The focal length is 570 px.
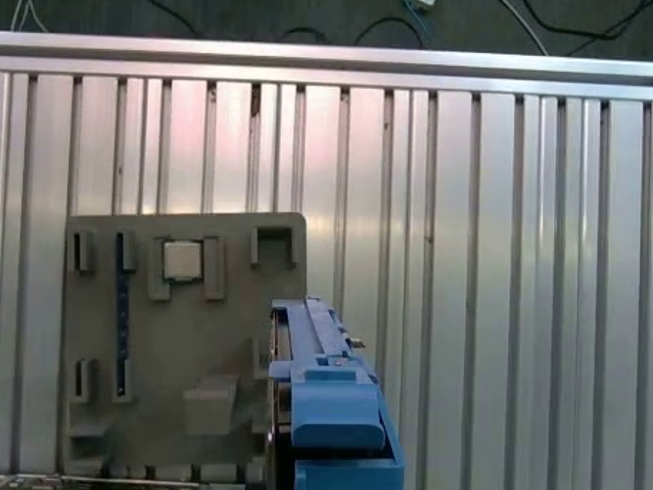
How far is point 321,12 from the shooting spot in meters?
1.43

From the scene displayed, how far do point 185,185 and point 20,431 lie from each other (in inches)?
10.28

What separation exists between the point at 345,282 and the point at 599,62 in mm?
310

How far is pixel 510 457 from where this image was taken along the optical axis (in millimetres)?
508

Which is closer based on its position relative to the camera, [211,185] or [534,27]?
[211,185]

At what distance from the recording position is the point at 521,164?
0.54 metres

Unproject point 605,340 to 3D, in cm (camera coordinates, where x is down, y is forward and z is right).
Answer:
(8.7, 52.9, 25.2)

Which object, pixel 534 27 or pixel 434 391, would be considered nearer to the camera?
pixel 434 391

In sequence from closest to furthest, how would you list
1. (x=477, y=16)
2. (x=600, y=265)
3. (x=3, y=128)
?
(x=3, y=128), (x=600, y=265), (x=477, y=16)

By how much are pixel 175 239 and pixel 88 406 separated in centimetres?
16.2

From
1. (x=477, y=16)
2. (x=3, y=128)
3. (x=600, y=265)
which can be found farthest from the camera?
(x=477, y=16)

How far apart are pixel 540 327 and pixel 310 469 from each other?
1.526ft

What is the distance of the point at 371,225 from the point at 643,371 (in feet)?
0.93

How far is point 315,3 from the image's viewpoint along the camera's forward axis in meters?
1.43

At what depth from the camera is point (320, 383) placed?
0.11 m

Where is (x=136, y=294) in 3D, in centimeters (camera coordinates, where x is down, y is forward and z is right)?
(4.3, 48.1, -16.5)

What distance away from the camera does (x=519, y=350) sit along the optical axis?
0.52 meters

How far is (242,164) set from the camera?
51.1cm

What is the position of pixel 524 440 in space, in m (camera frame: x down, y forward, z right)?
(0.176, 0.511, 0.178)

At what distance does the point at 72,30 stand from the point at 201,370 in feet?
3.90

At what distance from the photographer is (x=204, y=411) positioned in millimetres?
344

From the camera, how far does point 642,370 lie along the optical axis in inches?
20.89

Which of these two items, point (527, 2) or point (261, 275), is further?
point (527, 2)
